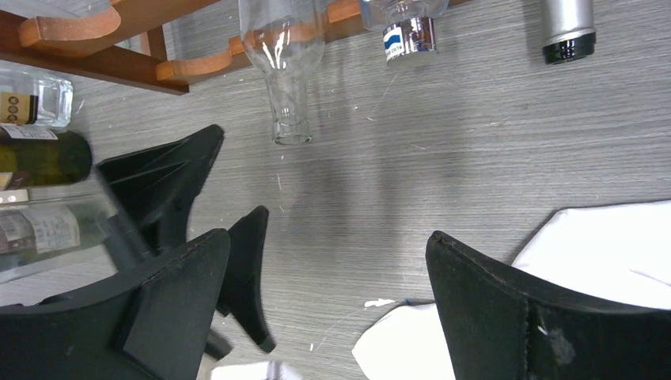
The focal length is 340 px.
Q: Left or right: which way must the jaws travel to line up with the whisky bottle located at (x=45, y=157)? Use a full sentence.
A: From the hand's current position, the whisky bottle located at (x=45, y=157) is to the left.
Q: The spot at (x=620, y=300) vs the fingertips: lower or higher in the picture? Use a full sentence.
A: The spot at (x=620, y=300) is lower in the picture.
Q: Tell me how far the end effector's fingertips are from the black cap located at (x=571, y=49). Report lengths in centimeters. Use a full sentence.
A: Distance from the claw tips to the black cap located at (x=571, y=49) is estimated at 20.0 centimeters.
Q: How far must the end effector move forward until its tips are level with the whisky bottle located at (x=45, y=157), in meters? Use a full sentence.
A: The forward offset of the whisky bottle located at (x=45, y=157) from the gripper's fingertips along the tool axis is 0.210 meters.
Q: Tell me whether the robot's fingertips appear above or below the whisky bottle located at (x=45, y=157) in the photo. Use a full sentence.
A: In the photo, the robot's fingertips are below the whisky bottle located at (x=45, y=157).
